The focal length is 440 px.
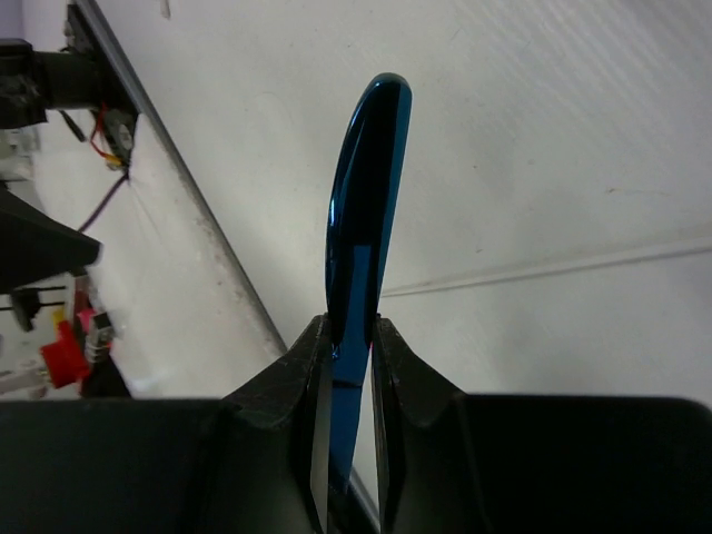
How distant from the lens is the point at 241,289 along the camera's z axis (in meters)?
0.42

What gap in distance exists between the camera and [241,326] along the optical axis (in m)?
0.44

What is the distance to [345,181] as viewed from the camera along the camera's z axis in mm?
107

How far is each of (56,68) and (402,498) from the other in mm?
586

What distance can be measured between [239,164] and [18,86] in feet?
0.93

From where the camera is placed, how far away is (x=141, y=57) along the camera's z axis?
447 millimetres

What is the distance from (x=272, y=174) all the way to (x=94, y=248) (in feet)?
0.48

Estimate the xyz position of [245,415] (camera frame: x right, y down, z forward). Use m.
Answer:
(-0.010, 0.014, 0.040)

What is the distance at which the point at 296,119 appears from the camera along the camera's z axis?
303mm

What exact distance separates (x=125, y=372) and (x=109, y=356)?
0.292 ft

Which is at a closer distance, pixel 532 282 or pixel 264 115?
pixel 532 282

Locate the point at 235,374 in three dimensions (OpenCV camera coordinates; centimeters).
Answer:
(-13.0, 12.1, 48.6)

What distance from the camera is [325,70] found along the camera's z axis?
0.27 metres

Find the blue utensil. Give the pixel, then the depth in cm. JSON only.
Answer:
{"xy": [367, 167], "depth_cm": 10.4}

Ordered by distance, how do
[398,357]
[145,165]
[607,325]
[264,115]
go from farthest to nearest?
[145,165], [264,115], [607,325], [398,357]

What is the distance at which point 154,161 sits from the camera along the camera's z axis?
489 mm

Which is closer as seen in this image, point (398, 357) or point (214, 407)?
point (214, 407)

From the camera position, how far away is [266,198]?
1.161 ft
